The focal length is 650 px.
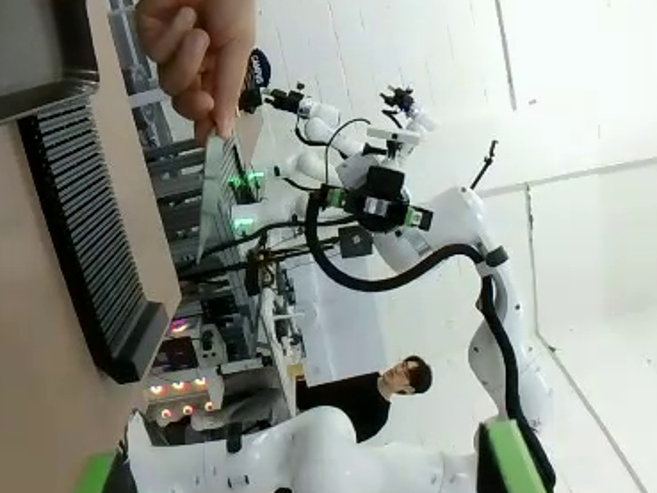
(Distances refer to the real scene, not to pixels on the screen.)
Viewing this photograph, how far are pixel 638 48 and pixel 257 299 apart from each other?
10.619 feet

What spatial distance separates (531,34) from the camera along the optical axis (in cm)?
400.4

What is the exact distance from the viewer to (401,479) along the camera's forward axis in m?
0.969

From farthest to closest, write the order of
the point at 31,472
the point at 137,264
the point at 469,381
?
1. the point at 469,381
2. the point at 137,264
3. the point at 31,472

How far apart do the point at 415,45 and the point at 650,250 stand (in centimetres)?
237.3

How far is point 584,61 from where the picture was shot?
4057 mm

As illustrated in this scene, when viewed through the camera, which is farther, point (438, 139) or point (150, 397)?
point (438, 139)

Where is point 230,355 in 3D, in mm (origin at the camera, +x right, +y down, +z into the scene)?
(-452, 504, 2942)

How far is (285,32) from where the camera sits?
399.8 centimetres

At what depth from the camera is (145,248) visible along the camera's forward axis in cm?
97.1

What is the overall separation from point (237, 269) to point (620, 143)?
3.116 m

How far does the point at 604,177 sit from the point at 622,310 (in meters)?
1.120

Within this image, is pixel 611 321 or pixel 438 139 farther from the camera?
pixel 611 321

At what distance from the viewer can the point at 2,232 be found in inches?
21.78

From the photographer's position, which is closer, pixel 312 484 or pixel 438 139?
pixel 312 484

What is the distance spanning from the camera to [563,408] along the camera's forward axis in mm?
3945

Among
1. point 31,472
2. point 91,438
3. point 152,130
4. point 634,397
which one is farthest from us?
point 634,397

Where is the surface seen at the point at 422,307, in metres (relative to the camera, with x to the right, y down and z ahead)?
(0.693, 0.439, 4.681)

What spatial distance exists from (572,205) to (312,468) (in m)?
3.967

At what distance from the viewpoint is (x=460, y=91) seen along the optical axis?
4.156m

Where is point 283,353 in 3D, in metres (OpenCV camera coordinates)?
(-0.189, 0.459, 2.743)

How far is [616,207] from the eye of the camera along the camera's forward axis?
175.12 inches

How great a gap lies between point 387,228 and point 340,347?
194.7 centimetres
